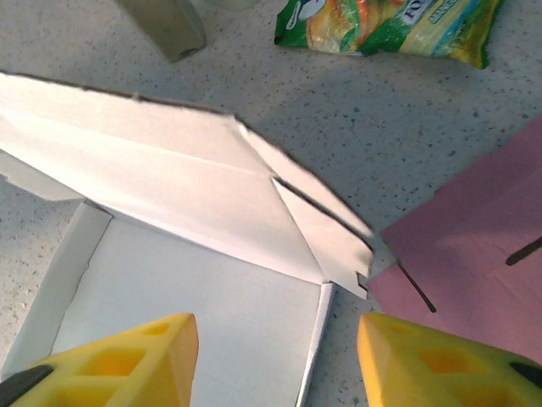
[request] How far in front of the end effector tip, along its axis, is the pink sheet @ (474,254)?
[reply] About 8.4 centimeters.
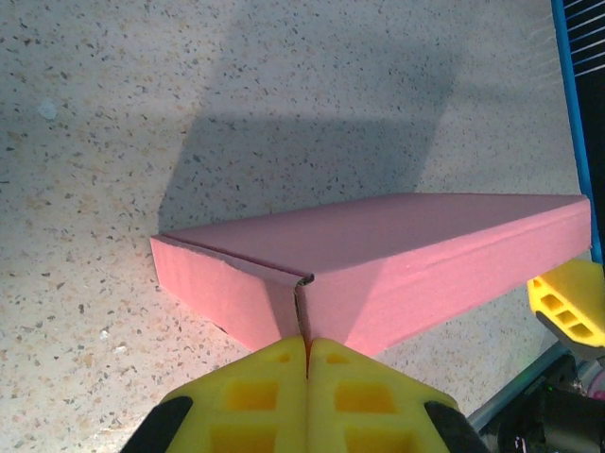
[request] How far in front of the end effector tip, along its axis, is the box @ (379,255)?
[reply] About 2.6 centimeters.
